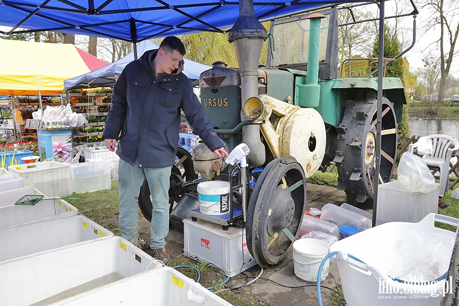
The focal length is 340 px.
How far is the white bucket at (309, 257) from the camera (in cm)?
262.3
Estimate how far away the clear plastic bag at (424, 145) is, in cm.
495.7
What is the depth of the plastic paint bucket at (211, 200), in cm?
281.8
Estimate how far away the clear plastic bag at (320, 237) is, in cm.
302.5
